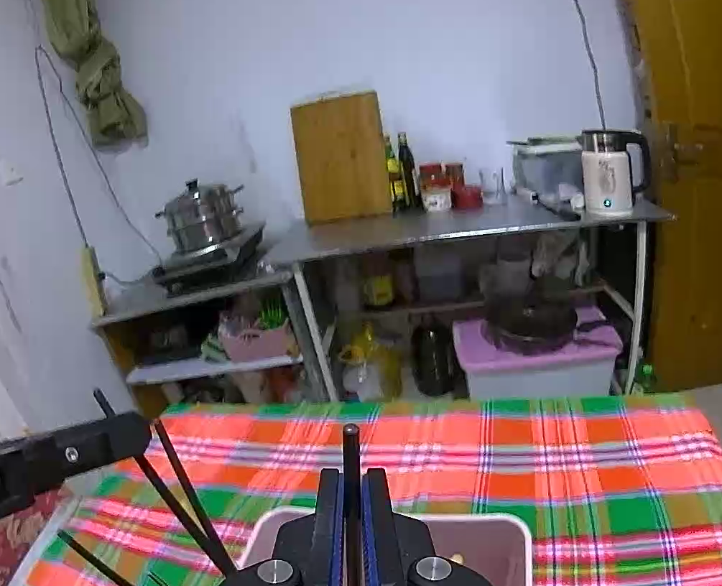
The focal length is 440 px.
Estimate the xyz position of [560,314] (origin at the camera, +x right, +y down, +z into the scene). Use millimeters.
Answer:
(623, 49, 1286)

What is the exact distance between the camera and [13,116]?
3.261 feet

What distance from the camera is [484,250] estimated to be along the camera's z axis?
153.4cm

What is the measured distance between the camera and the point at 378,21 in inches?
53.11

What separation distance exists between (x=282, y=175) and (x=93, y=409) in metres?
1.070

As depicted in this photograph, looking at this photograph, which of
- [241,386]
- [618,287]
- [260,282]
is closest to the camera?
[260,282]

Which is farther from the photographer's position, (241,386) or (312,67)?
(241,386)

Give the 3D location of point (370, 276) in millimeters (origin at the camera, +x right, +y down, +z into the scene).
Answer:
(32, -57, 1540)

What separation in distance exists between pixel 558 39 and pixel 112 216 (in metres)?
1.731

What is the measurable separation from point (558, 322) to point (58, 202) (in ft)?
5.380

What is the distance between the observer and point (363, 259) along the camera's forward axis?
153.3cm

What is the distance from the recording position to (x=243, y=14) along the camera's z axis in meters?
1.363

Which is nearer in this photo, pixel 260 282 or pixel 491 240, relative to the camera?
pixel 260 282

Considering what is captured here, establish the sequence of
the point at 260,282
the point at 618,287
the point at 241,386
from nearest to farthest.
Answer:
the point at 260,282 → the point at 618,287 → the point at 241,386

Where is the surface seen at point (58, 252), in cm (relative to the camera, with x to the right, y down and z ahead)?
(-96.1, -17.4, 118.2)

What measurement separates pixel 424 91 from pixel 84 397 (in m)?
1.548

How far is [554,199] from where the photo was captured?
1277mm

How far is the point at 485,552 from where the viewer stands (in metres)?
0.198

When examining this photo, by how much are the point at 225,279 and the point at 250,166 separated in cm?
54.5

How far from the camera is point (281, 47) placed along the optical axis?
1409mm

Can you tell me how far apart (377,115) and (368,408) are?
1158mm

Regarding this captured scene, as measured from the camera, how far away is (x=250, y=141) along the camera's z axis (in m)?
1.549

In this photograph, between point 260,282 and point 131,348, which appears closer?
point 260,282
